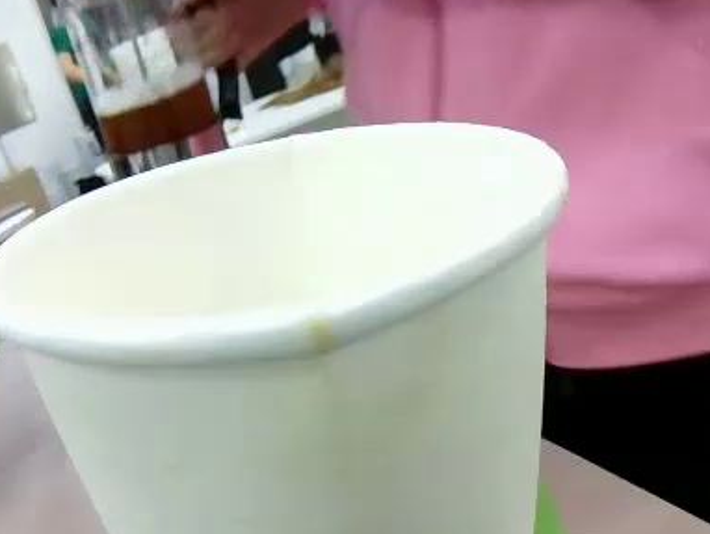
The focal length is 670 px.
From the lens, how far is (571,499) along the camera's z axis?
347 mm

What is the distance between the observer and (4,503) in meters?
0.492

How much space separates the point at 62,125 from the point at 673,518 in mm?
6311

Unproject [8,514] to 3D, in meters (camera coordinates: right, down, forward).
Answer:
(-0.281, 0.199, 0.474)

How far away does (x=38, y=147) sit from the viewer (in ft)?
18.603

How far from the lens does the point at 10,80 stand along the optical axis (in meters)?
5.406

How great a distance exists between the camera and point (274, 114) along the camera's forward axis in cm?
186.0

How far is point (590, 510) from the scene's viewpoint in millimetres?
335

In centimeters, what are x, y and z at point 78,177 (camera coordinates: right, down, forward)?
(-251.4, -85.2, 583.0)

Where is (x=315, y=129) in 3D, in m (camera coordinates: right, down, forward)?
(-0.102, -0.364, 1.761)

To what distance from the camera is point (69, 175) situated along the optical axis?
19.211ft

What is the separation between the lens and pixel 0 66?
17.494 feet

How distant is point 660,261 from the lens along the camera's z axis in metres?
0.347
